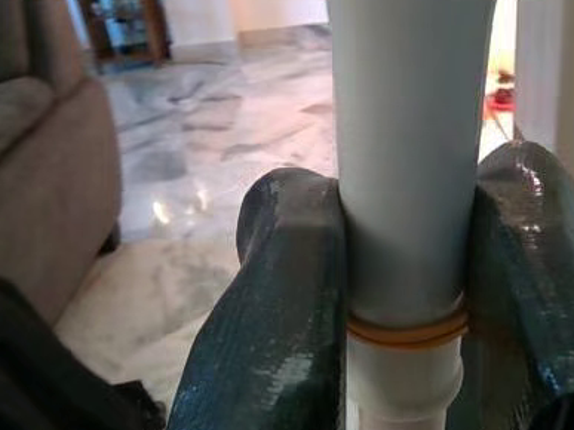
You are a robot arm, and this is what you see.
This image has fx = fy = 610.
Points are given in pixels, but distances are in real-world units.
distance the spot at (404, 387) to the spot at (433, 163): 40 mm.
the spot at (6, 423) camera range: 932 mm.
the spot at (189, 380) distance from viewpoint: 71 mm.
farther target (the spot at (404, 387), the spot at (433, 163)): The spot at (404, 387).
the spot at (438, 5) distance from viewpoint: 66 mm.
